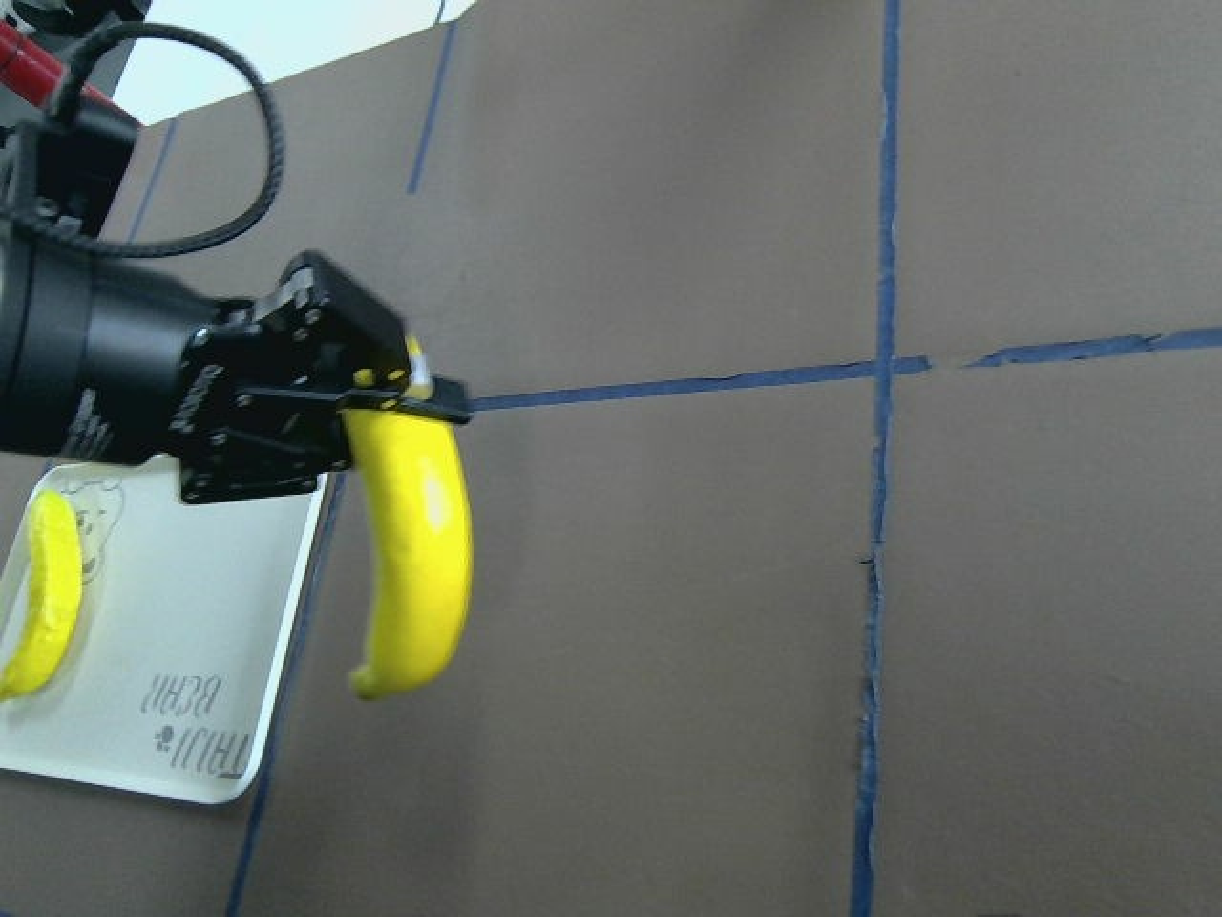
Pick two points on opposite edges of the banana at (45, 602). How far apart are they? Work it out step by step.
Physical size ≈ 15.5 cm
Edge pixels: (31, 691), (64, 497)
Size in the image = sqrt((64 - 31)^2 + (691 - 497)^2) = 197 px
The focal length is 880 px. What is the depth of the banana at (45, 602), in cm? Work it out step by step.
Depth = focal length * physical size / size in the image = 880 * 15.5 / 197 = 69.2 cm
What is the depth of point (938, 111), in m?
0.517
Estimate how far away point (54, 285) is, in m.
0.290
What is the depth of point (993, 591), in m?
0.427
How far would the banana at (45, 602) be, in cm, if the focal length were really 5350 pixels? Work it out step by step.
Depth = focal length * physical size / size in the image = 5350 * 15.5 / 197 = 420.9 cm
